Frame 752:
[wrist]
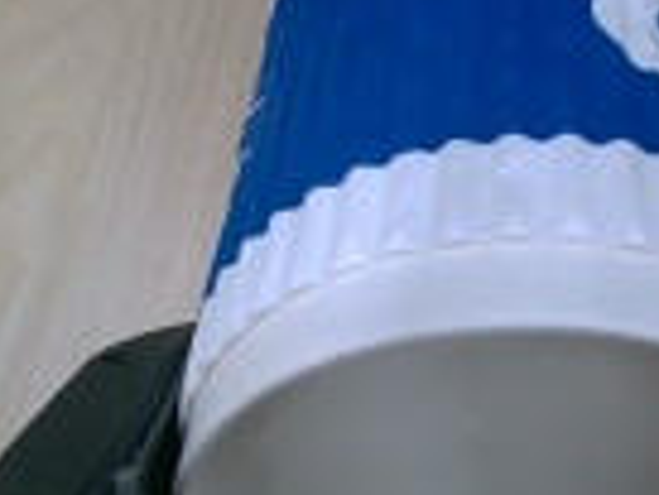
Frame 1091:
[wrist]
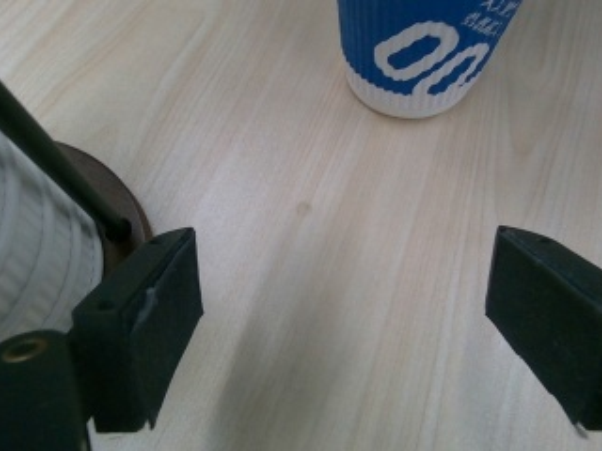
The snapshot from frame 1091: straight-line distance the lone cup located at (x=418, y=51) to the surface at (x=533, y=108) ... 3.2 inches
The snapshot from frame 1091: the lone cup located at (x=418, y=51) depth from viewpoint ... 5.6 inches
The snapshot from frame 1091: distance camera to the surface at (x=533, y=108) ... 7.4 inches
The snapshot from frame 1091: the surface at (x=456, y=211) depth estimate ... 6.5 inches
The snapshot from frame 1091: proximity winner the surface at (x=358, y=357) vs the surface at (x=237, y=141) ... the surface at (x=358, y=357)
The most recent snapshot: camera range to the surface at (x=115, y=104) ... 6.9 inches
